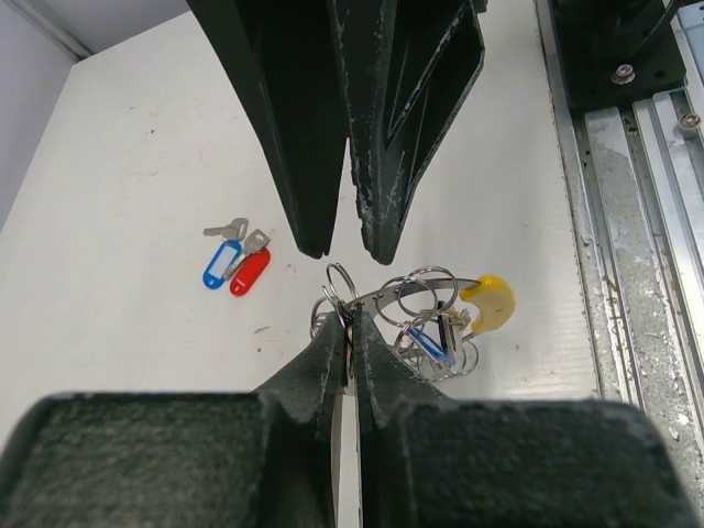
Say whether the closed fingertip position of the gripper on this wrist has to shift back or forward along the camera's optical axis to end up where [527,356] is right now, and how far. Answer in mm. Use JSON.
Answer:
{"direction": "forward", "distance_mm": 109}

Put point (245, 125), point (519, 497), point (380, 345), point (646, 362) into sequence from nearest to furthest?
point (519, 497) < point (380, 345) < point (646, 362) < point (245, 125)

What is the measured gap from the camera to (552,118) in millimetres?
313

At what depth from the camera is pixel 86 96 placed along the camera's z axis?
0.646 meters

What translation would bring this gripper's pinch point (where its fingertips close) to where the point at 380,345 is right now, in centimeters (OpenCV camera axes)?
(0.7, 0.2, -3.9)

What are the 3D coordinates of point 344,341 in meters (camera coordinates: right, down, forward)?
(-0.002, 0.020, 0.116)

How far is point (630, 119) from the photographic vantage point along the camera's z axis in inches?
11.56

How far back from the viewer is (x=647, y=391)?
231 millimetres

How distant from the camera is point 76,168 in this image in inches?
22.56

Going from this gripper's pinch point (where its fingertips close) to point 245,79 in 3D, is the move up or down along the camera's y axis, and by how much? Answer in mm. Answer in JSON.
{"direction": "up", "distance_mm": 72}

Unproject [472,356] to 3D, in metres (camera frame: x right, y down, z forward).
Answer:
(0.076, 0.056, 0.272)

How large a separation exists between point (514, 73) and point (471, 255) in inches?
6.33

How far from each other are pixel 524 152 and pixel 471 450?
12.56 inches

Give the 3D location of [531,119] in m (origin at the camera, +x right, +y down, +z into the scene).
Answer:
(0.134, -0.111, 0.320)

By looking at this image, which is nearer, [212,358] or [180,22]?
[212,358]

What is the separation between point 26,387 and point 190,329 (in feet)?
0.701

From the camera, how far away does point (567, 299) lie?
0.262 m

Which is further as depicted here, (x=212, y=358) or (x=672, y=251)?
(x=212, y=358)

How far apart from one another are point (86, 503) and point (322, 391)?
5.3 cm

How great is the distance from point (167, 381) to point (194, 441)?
37.4cm

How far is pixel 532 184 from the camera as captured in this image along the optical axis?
300mm

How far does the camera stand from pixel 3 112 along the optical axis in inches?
24.80

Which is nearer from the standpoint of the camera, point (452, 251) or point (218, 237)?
point (452, 251)

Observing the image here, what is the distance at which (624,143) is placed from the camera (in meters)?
0.289

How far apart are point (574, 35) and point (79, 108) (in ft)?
2.176

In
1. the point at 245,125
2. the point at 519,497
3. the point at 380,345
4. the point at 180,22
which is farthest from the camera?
the point at 180,22

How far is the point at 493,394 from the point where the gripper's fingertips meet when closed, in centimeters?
15.0
